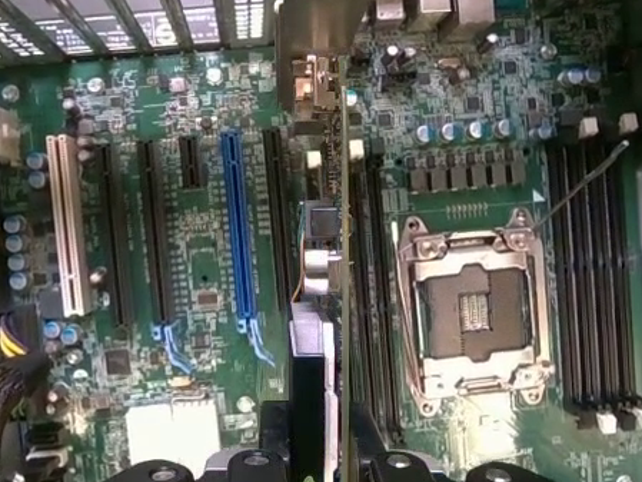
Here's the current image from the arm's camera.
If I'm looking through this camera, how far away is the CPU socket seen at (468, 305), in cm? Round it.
I'd estimate 29 cm.
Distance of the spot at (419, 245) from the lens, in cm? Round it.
Looks like 29 cm.
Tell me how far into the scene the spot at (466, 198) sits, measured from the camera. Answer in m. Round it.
About 0.29 m.
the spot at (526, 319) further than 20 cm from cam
yes
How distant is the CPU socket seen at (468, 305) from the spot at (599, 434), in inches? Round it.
They're about 4 in apart.
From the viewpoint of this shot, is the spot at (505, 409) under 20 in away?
yes
